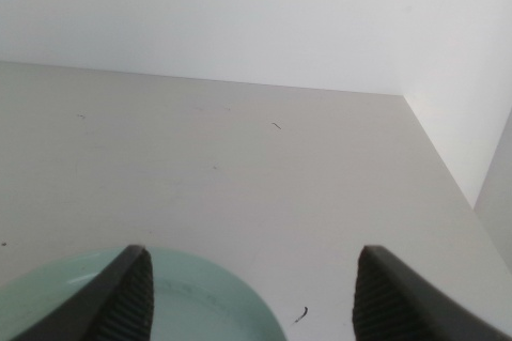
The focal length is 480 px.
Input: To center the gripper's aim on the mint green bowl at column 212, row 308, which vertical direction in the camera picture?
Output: down
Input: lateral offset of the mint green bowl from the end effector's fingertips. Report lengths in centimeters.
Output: 2.0 to the left
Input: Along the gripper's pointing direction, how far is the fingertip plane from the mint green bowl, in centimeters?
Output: 15.4
